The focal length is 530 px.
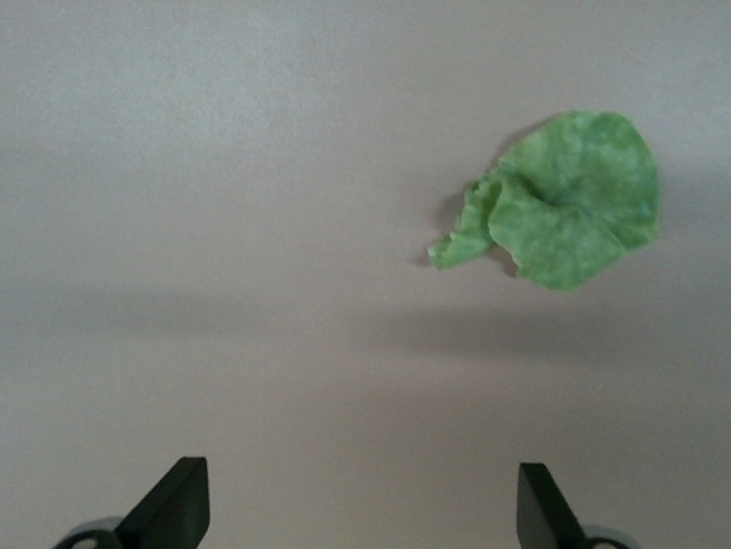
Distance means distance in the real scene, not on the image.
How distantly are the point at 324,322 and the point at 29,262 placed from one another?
20.2cm

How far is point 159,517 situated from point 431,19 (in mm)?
292

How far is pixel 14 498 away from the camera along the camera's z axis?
0.418m

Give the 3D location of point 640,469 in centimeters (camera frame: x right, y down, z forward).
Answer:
(20.6, 14.6, 37.7)

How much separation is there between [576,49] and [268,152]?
0.647 feet

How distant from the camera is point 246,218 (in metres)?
0.349

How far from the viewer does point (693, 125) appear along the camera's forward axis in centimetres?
31.4

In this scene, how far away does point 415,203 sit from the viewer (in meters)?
0.339

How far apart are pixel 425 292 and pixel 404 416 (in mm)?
95

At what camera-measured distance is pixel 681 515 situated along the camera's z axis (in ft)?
1.262

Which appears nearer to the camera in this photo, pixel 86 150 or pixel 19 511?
pixel 86 150

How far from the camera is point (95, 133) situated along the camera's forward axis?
34.1 cm

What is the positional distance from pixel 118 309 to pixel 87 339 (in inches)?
1.34

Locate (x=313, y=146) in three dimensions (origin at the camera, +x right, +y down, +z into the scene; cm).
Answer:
(-3.2, -8.0, 33.4)

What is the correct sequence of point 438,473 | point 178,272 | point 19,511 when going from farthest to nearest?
point 19,511, point 438,473, point 178,272

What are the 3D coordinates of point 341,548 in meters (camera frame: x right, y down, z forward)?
(-0.019, 0.217, 0.412)

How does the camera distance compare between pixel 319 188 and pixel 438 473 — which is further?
pixel 438 473

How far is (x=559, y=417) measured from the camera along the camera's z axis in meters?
0.371

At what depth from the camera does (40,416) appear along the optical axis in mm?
398

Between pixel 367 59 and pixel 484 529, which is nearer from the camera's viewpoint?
pixel 367 59

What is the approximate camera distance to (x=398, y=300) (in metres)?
0.356

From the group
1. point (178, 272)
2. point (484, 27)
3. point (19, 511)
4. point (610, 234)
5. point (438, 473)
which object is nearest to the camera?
point (484, 27)

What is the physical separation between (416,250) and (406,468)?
6.53 inches
